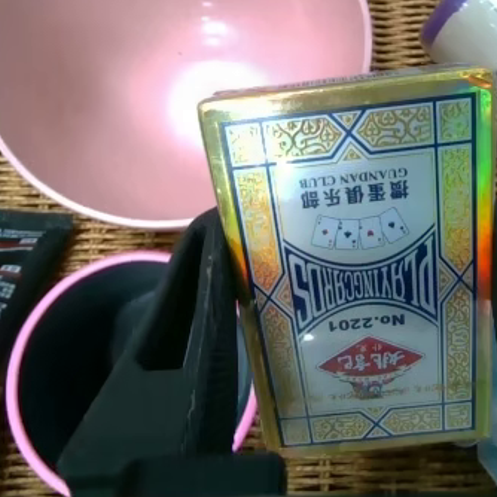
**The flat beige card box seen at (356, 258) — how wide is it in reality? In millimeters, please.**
60 mm wide.

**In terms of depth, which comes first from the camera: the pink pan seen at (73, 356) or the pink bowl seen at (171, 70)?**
Should be the pink pan.

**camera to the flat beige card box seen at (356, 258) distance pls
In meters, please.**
0.112 m or so.

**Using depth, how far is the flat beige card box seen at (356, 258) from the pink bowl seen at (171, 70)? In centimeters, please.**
It comes to 18.1 cm.

